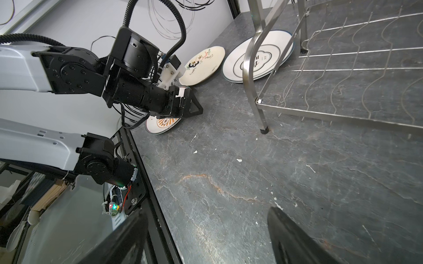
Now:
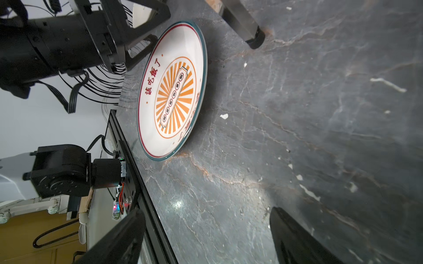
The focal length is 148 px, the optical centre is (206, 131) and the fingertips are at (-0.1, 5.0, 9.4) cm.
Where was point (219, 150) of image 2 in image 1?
[232, 178]
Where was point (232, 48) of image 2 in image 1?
[250, 128]
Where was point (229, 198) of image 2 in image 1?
[233, 206]
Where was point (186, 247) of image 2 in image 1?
[190, 240]
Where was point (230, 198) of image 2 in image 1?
[235, 206]
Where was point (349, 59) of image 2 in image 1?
[300, 154]
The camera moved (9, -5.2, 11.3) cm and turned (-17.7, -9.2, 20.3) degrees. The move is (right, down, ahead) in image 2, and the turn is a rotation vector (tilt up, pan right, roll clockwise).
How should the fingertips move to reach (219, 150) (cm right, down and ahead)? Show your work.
Same point in image 1: (232, 178)
Lens distortion: small
With the camera's turn undone = (232, 178) rotated by (17.7, 9.2, -20.3) degrees = (263, 117)
Shift in x = 263 - 219 = 44 px
Pixels from centre = 263 - 206 = 57 px
Depth = (focal length · move right - pixels from centre · move ahead) / shift = (148 · 9 - 57 · 11.3) / 44 = (1332 - 644.1) / 44 = 687.9 / 44 = 15.6 cm
Right of the camera = (x - centre x) · depth / focal length = (219 - 206) · 15.6 / 148 = 1.4 cm
Down from the camera = (y - centre y) · depth / focal length = (150 - 131) · 15.6 / 148 = 2.0 cm
Offset = (right, down, depth) - fingertips = (1.4, 2.0, 15.6) - (-0.1, 5.0, 9.4) = (1.5, -3.0, 6.2) cm
Between the fingers? no
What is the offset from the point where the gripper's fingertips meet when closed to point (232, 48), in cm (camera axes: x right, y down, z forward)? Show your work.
Same point in image 1: (250, 128)
Lens distortion: small
With the camera's turn undone = (250, 128) rotated by (17.7, 9.2, -20.3) degrees = (268, 57)
Shift in x = 268 - 232 = 36 px
Pixels from centre = 268 - 206 = 62 px
Depth = (focal length · move right - pixels from centre · move ahead) / shift = (148 · 9 - 62 · 11.3) / 36 = (1332 - 700.6) / 36 = 631.4 / 36 = 17.5 cm
Right of the camera ≈ 3.0 cm
Down from the camera ≈ -9.3 cm
Offset = (right, down, depth) - fingertips = (3.0, -9.3, 17.5) - (-0.1, 5.0, 9.4) = (3.1, -14.3, 8.1) cm
Between the fingers? no
